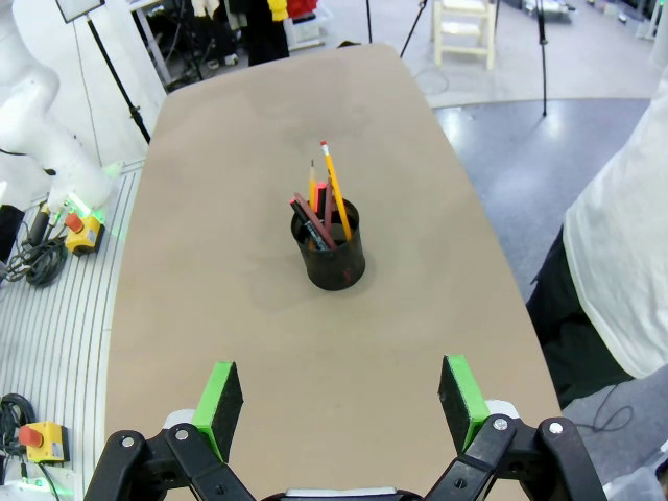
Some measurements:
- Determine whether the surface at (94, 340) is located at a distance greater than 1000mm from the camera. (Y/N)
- N
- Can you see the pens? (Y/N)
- Y
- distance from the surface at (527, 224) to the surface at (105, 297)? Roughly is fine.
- about 1676mm
